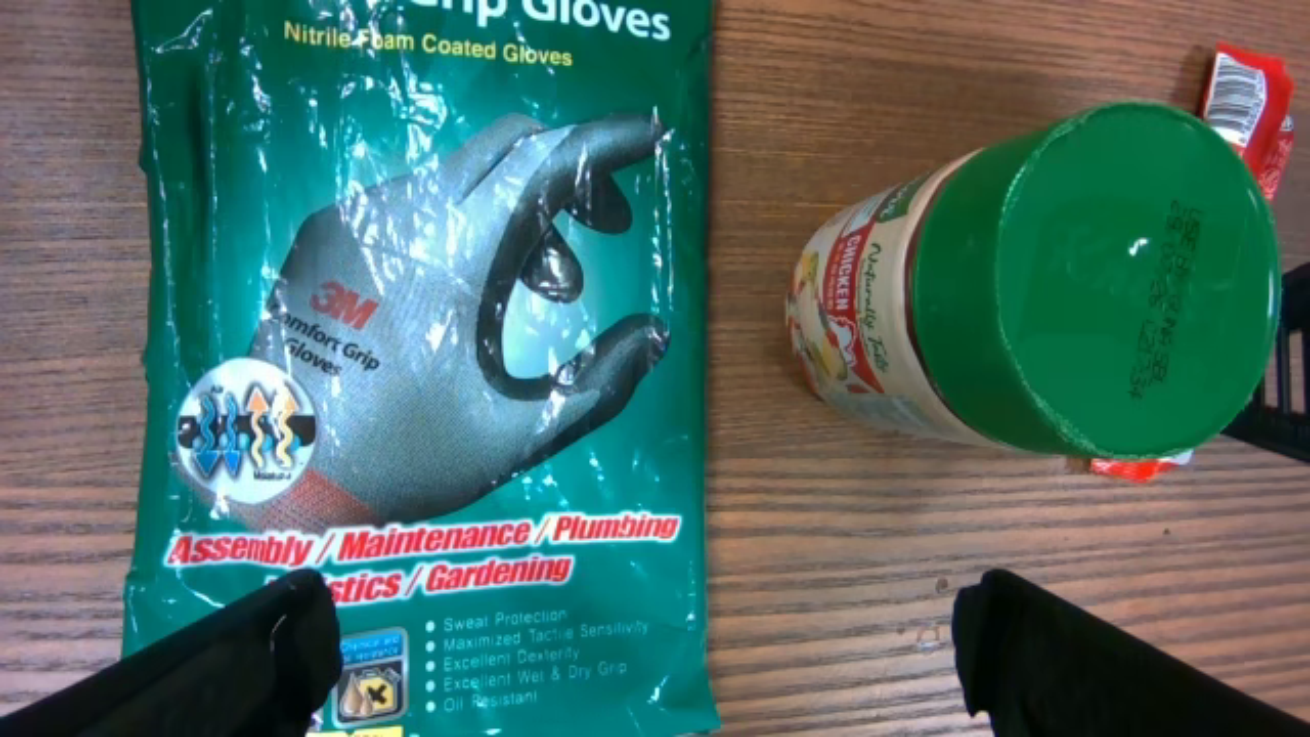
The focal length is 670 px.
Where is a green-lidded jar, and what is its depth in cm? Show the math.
Pixel: (1034, 295)
Opposite edges: (984, 149), (1096, 455)
Size in the image = sqrt((1096 - 984)^2 + (455 - 149)^2) = 326 px
Actual size: about 6.0 cm
Depth = focal length * actual size / size in the image = 670 * 6.0 / 326 = 12.3 cm
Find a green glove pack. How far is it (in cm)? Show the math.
Pixel: (424, 160)
Opposite edges: (146, 368), (703, 368)
Size in the image = 703 - 146 = 557 px
Actual size: about 12.9 cm
Depth = focal length * actual size / size in the image = 670 * 12.9 / 557 = 15.5 cm
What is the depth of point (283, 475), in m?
0.15
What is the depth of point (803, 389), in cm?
19.5
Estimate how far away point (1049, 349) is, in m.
0.12
